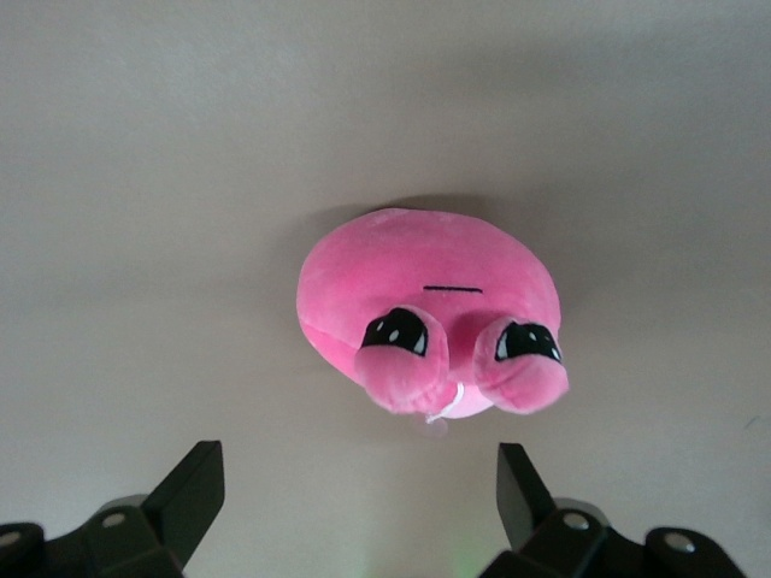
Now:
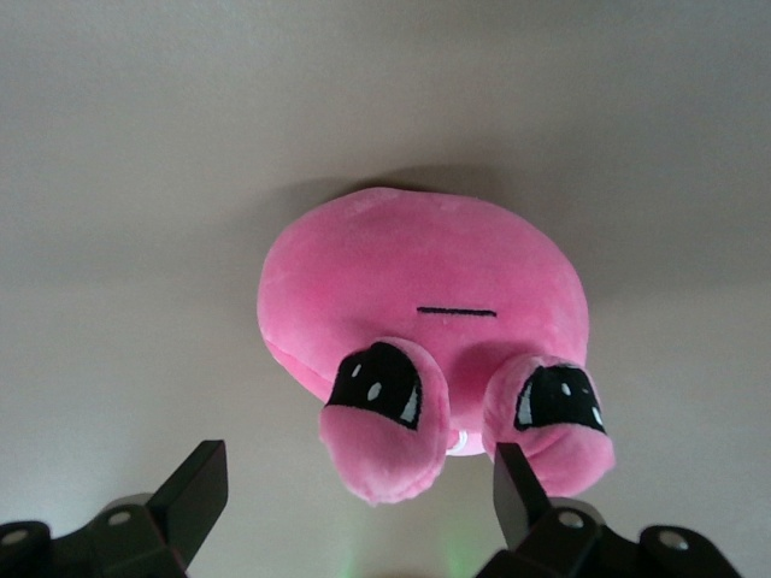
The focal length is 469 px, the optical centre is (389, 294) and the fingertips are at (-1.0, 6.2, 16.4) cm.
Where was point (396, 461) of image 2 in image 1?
[410, 376]
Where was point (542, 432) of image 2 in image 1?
[514, 361]
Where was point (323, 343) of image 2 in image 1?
[352, 318]
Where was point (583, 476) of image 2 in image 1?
[544, 389]
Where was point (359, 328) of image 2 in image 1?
[380, 303]
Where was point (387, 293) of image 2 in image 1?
[400, 276]
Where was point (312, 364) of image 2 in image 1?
[343, 336]
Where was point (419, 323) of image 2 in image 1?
[425, 297]
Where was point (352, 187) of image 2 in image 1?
[371, 209]
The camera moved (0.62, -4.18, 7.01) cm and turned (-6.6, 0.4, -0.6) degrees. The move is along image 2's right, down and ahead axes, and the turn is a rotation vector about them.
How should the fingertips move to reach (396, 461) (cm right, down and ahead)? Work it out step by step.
Match in image 1: (410, 376)
Lens distortion: small
Corrected for the turn = (410, 376) rotated by (6.6, -0.4, 0.6) degrees = (406, 321)
Shift in y = 321 - 461 = -140 px
Pixels from centre = 321 - 294 = 27 px
Depth = (focal length * move down - pixels from centre * move ahead) / shift = (469 * (-4.18) - 27 * 7.01) / (-140) = (-1960.42 - 189.27) / (-140) = -2149.69 / (-140) = 15.4 cm
Right of the camera = (x - centre x) * depth / focal length = (396 - 389) * 15.4 / 469 = 0.2 cm
Down from the camera = (y - centre y) * depth / focal length = (461 - 294) * 15.4 / 469 = 5.5 cm
From the fingertips = (right, down, depth) - fingertips = (0.2, 5.5, 15.4) - (-1.0, 6.2, 16.4) = (1.2, -0.7, -1.0) cm
If I closed now, would that point be between the fingertips? yes
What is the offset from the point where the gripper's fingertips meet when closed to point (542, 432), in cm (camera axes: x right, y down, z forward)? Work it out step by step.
Match in image 1: (514, 361)
Lens distortion: small
Corrected for the turn = (514, 361) rotated by (6.6, -0.4, 0.6) degrees = (509, 308)
Shift in y = 308 - 432 = -124 px
Pixels from centre = 308 - 294 = 14 px
Depth = (focal length * move down - pixels from centre * move ahead) / shift = (469 * (-4.18) - 14 * 7.01) / (-124) = (-1960.42 - 98.14) / (-124) = -2058.56 / (-124) = 16.6 cm
Right of the camera = (x - centre x) * depth / focal length = (542 - 389) * 16.6 / 469 = 5.4 cm
Down from the camera = (y - centre y) * depth / focal length = (432 - 294) * 16.6 / 469 = 4.9 cm
From the fingertips = (right, down, depth) - fingertips = (5.4, 4.9, 16.6) - (-1.0, 6.2, 16.4) = (6.4, -1.3, 0.2) cm
If I closed now, would that point be between the fingertips? no
